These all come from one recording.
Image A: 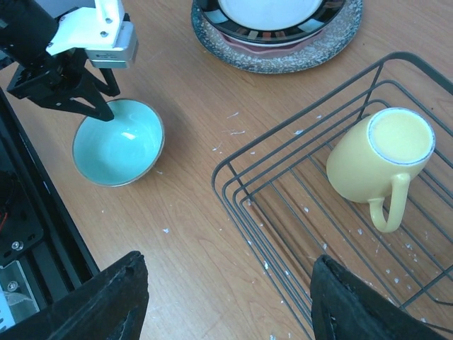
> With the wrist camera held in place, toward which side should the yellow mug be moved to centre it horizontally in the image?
left
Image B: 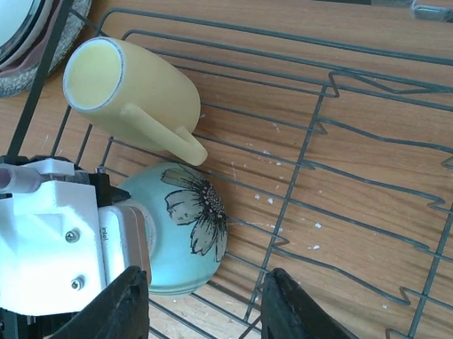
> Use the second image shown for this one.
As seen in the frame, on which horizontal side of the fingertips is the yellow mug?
left
